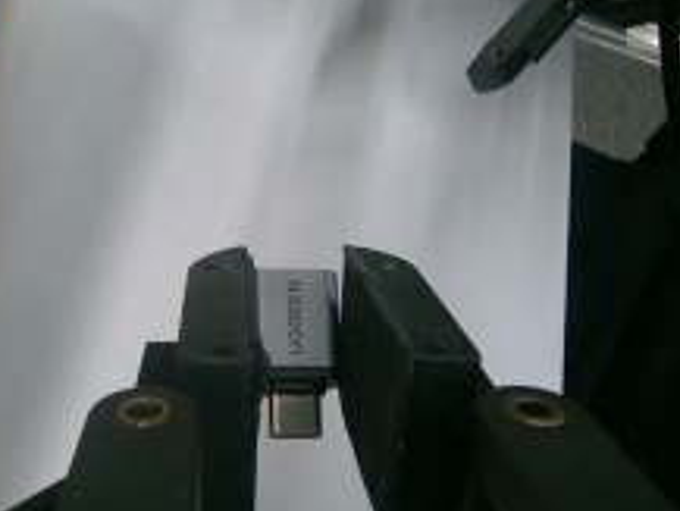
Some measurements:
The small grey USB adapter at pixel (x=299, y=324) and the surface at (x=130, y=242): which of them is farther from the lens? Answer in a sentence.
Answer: Seen from the camera, of the small grey USB adapter at pixel (x=299, y=324) and the surface at (x=130, y=242) the further one is the surface at (x=130, y=242).
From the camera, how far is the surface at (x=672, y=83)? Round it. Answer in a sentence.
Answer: Seen from the camera, the surface at (x=672, y=83) lies at a depth of 19 inches.
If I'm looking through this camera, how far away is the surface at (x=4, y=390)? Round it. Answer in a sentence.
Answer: Relative to the camera, the surface at (x=4, y=390) sits at a depth of 9 inches.
